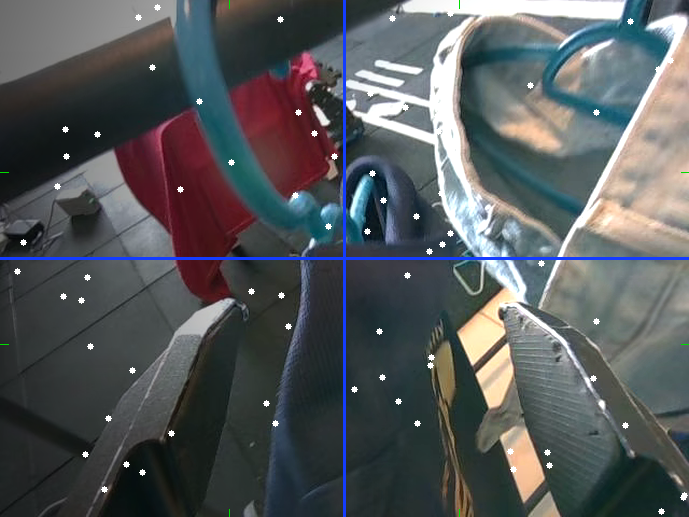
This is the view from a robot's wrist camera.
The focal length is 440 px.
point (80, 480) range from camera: 0.061 m
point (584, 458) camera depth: 0.073 m
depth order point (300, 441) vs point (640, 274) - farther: point (640, 274)
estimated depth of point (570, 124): 0.259 m
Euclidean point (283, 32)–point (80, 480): 0.105 m
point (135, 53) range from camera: 0.097 m
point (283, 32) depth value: 0.112 m
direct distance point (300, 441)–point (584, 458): 0.076 m
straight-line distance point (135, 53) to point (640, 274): 0.181 m
